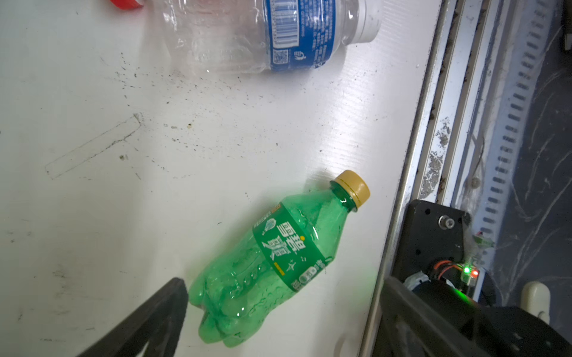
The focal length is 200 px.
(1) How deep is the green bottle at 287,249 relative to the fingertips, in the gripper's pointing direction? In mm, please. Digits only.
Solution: 38
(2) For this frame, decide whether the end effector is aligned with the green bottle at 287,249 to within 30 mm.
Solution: yep
